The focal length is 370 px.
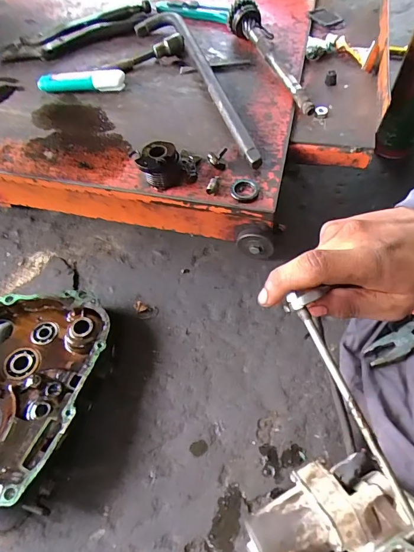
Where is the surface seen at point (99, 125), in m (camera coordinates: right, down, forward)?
(-0.122, -0.170, 0.419)

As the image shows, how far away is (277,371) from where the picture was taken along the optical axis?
431mm

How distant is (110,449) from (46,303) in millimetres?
188

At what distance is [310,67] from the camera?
0.467 meters

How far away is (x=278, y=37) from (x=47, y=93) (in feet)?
1.018

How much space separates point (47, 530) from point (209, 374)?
0.731 ft

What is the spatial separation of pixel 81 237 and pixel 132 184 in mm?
222

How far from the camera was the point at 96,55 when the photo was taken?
1.635 ft

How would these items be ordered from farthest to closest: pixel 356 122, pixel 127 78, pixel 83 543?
pixel 127 78 → pixel 356 122 → pixel 83 543

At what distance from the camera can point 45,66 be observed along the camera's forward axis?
479mm

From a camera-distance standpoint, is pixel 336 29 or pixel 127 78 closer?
pixel 127 78

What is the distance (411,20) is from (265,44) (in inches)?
23.33

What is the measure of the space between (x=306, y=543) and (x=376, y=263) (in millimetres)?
229

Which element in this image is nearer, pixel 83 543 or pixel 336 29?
pixel 83 543

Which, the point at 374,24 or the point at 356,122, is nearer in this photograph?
the point at 356,122

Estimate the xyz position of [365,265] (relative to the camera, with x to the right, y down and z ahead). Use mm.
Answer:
(93, -6, 216)

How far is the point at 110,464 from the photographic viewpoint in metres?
0.391

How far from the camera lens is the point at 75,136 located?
1.339ft

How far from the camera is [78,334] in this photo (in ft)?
1.387

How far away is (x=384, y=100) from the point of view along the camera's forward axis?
37.7 centimetres

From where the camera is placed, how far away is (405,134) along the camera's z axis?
553 mm

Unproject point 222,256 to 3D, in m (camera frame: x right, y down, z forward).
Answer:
(0.022, -0.028, 0.520)

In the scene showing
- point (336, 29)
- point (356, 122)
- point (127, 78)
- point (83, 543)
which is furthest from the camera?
point (336, 29)
